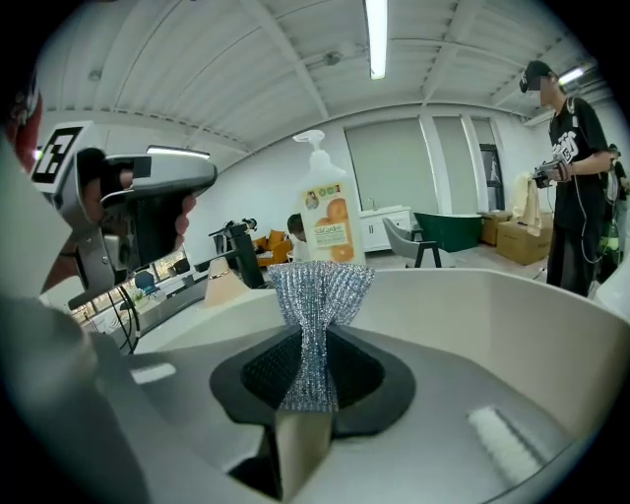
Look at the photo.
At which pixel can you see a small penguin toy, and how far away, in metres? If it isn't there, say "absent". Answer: absent
